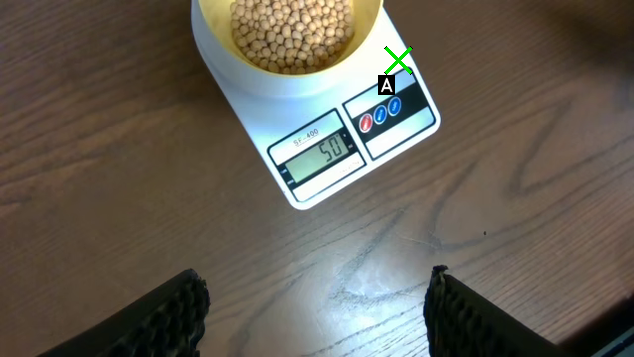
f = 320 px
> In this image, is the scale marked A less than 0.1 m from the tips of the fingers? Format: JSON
{"estimate": false}
